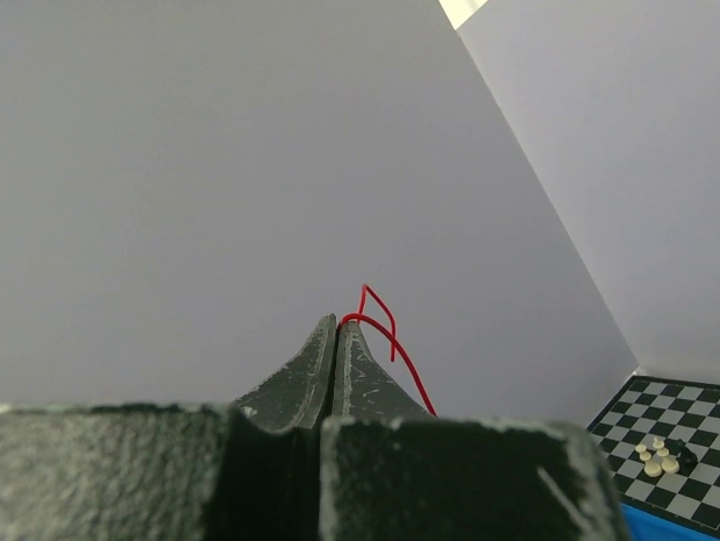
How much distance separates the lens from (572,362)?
98.6 cm

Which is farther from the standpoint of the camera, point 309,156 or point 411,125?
point 411,125

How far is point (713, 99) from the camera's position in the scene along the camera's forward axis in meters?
0.685

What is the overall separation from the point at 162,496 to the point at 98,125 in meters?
0.733

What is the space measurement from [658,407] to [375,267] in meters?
0.634

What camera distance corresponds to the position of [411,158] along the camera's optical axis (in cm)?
86.6

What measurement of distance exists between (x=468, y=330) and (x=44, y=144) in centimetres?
75.4

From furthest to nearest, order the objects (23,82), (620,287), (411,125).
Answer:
(620,287) → (411,125) → (23,82)

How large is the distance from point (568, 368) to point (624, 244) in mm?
284

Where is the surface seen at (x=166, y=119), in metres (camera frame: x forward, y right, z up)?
(0.673, -0.286, 0.224)

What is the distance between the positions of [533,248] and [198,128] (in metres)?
0.701

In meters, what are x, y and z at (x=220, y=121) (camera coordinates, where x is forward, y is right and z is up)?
(0.709, -0.217, 0.232)

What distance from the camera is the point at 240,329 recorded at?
0.709 m

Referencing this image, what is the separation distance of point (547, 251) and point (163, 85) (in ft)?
2.640

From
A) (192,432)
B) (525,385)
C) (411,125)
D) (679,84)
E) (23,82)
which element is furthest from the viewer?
(525,385)

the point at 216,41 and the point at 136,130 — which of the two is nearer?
the point at 136,130

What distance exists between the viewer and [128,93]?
0.651 metres

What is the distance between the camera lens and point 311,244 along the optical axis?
0.767 m

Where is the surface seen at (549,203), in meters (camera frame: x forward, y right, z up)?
(1.006, 0.419, 0.149)

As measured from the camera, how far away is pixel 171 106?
2.220 feet

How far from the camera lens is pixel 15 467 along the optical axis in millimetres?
32

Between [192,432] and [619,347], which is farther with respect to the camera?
[619,347]

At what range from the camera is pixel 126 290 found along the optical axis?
2.116ft
